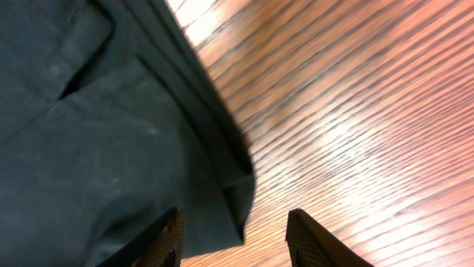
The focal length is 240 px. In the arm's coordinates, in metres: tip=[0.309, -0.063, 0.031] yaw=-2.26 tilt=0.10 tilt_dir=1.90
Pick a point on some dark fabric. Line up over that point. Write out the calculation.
Dark fabric: at (122, 149)
Going straight down, the gripper lands at: (238, 162)
Offset right in the picture ~ -0.063 m
Offset up in the picture ~ 0.005 m
Picture right, in the arm's axes = (cos(yaw), sin(yaw)) = (cos(-2.26), sin(-2.26)) = (-0.636, -0.772)
Picture up, in the arm's axes = (-sin(yaw), cos(yaw)) = (0.772, -0.636)
Move = offset right * picture right + offset up * picture up = -0.063 * (-0.636, -0.772) + 0.005 * (0.772, -0.636) = (0.044, 0.045) m
New position = tip + move = (0.309, -0.063) + (0.044, 0.045) = (0.353, -0.018) m
Distance to move = sqrt(0.044**2 + 0.045**2) = 0.063 m
Lined up to begin with (within 0.02 m)? 0.063 >= 0.02, so no
